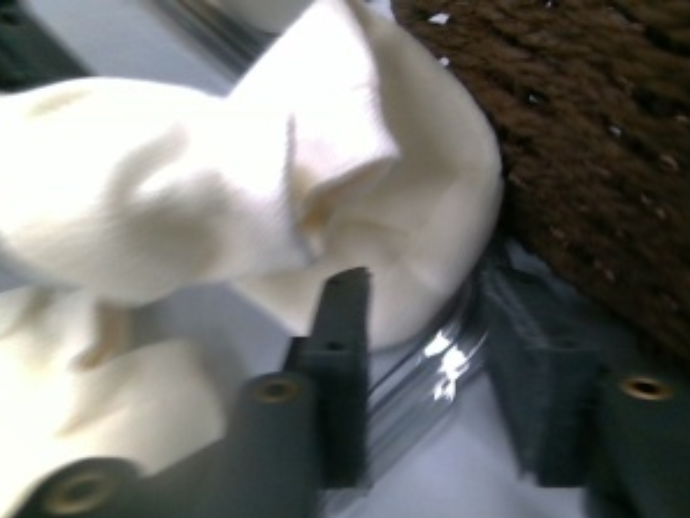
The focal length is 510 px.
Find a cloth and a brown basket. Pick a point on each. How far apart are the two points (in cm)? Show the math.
Cloth: pixel (154, 189), depth ≈ 6.7 cm
Brown basket: pixel (681, 110), depth ≈ 7.3 cm
Offset across the image ≈ 7.5 cm
Depth offset = 7.3 - 6.7 = 0.6 cm
Straight-line distance = √(offset across the image² + depth offset²) = √(7.5² + 0.6²) = 7.5 cm
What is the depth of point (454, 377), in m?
0.120
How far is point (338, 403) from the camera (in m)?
0.068
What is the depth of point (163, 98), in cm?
7.3
